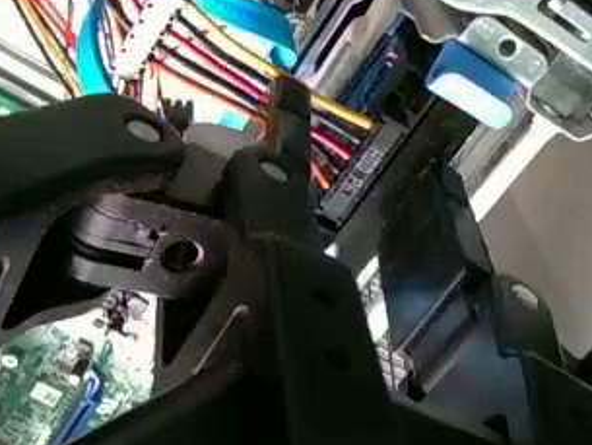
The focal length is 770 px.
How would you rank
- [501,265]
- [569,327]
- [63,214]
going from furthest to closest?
[501,265] > [569,327] > [63,214]

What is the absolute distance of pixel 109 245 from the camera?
0.347ft

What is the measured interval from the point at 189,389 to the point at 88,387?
31.2 centimetres

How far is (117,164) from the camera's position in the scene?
0.325 feet

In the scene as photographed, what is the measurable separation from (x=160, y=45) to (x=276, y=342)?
9.6 cm

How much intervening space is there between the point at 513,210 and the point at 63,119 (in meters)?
0.211

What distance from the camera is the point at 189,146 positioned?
114mm

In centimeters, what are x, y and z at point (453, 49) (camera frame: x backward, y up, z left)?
(-14.1, 3.2, -2.9)

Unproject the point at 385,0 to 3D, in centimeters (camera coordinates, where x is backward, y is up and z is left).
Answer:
(-16.4, 4.7, -1.9)

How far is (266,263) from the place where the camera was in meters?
0.092

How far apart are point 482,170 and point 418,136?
0.016 m

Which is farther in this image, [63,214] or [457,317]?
[457,317]

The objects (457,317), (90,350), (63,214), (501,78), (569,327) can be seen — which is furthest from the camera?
(90,350)

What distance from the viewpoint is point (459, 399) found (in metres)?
0.112

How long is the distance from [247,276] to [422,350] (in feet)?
0.145

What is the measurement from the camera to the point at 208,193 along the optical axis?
0.369 feet

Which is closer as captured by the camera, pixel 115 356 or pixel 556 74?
pixel 556 74

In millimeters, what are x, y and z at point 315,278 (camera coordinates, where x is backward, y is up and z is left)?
(-92, -7, -2)

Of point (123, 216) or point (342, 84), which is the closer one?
point (123, 216)

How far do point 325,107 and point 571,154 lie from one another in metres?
0.132

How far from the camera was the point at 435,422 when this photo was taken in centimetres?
9.0

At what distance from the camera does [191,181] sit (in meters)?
0.112

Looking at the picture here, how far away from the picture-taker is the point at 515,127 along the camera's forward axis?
156mm
